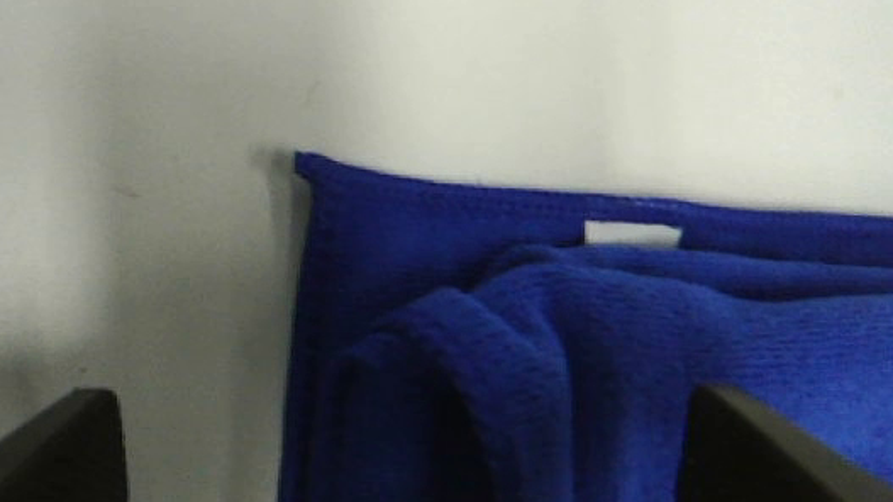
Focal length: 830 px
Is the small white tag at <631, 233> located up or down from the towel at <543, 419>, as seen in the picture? up
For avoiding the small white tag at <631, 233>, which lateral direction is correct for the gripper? left
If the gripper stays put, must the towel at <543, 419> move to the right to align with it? nope
